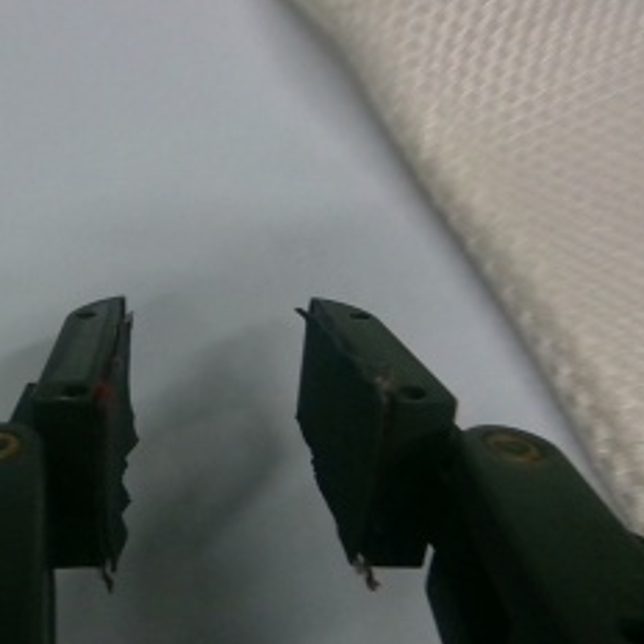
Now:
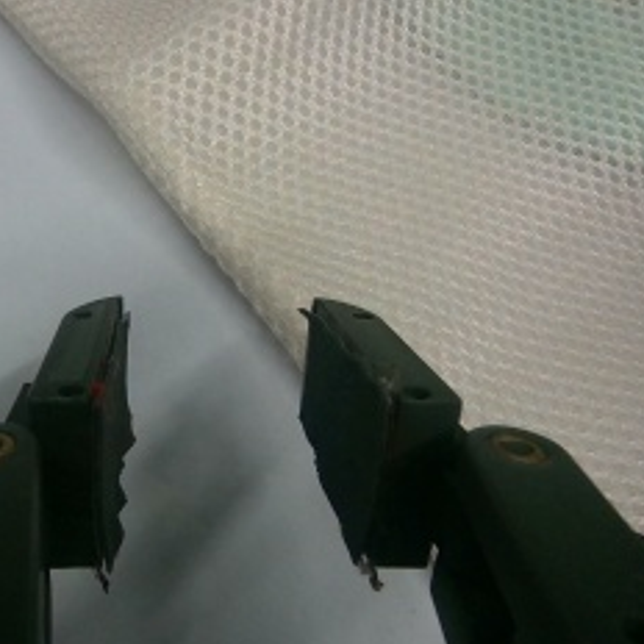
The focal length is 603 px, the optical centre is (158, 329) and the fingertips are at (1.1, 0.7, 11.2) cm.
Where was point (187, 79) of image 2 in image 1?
[452, 20]
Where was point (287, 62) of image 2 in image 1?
[563, 16]
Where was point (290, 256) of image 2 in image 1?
[533, 223]
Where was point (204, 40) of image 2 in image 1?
out of view
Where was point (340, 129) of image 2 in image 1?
[607, 95]
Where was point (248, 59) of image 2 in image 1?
[521, 7]
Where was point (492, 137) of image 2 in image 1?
out of view
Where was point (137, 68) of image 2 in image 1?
[400, 3]
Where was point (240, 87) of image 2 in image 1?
[506, 36]
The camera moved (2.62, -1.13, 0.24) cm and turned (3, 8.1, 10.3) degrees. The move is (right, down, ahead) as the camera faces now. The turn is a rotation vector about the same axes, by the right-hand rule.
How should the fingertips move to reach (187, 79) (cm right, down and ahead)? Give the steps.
Match in image 1: (452, 20)
Lens distortion: small
Corrected for the turn = (452, 20) rotated by (-3, -8.1, -10.3) degrees = (296, 36)
Shift in x = 296 − 187 = 109 px
Pixels from centre = 296 − 158 = 138 px
Depth = (focal length × move right − pixels from centre × move ahead) / shift = (603 × 2.62 − 138 × 0.24) / 109 = (1579.86 − 33.12) / 109 = 1546.74 / 109 = 14.2 cm
Right of the camera = (x − centre x) × depth / focal length = (187 − 158) × 14.2 / 603 = 0.7 cm
Down from the camera = (y − centre y) × depth / focal length = (79 − 329) × 14.2 / 603 = -5.9 cm
Offset = (right, down, depth) − fingertips = (0.7, -5.9, 14.2) − (1.1, 0.7, 11.2) = (-0.4, -6.6, 3.0) cm
If I closed now, would that point be between the fingertips? no
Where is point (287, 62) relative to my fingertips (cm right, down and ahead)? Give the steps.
Match in image 1: (563, 16)
Lens distortion: small
Corrected for the turn = (563, 16) rotated by (-3, -8.1, -10.3) degrees = (389, 22)
Shift in x = 389 − 287 = 102 px
Pixels from centre = 389 − 158 = 231 px
Depth = (focal length × move right − pixels from centre × move ahead) / shift = (603 × 2.62 − 231 × 0.24) / 102 = (1579.86 − 55.44) / 102 = 1524.42 / 102 = 14.9 cm
Right of the camera = (x − centre x) × depth / focal length = (287 − 158) × 14.9 / 603 = 3.2 cm
Down from the camera = (y − centre y) × depth / focal length = (62 − 329) × 14.9 / 603 = -6.6 cm
Offset = (right, down, depth) − fingertips = (3.2, -6.6, 14.9) − (1.1, 0.7, 11.2) = (2.1, -7.3, 3.7) cm
If I closed now, would that point be between the fingertips? no
